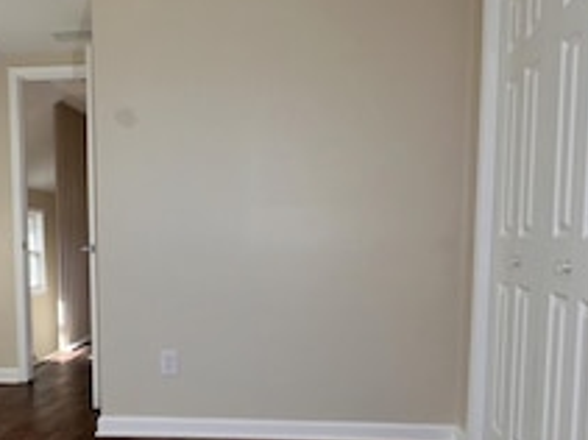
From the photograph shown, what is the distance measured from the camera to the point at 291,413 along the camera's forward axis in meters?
3.30

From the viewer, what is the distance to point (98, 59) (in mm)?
3237

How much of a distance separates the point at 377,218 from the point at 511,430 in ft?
3.65

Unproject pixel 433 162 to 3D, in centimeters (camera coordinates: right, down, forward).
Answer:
(59, -23, 331)

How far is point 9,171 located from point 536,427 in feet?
11.5

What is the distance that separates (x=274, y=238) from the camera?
3300mm

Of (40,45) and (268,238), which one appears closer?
(268,238)

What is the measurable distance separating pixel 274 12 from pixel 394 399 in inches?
74.3

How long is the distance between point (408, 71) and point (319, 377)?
1.46m

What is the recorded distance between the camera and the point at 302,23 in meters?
3.30

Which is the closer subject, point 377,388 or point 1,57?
point 377,388

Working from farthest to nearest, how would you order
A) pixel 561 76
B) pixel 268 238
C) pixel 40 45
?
1. pixel 40 45
2. pixel 268 238
3. pixel 561 76

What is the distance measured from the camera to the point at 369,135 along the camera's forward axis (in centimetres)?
331

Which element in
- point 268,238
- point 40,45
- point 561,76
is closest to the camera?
point 561,76

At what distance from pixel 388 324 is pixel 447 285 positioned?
1.04 feet

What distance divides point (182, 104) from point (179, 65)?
18 centimetres

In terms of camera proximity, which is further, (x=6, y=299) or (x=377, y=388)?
(x=6, y=299)

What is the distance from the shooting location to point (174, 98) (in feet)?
10.8

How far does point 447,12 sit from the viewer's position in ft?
10.9

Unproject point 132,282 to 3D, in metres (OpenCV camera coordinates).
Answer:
(-0.81, 0.31, 3.26)

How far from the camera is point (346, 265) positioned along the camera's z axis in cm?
330

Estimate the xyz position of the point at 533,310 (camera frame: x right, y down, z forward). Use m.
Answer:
(0.79, 0.33, 2.49)

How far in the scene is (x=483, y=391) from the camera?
3020mm
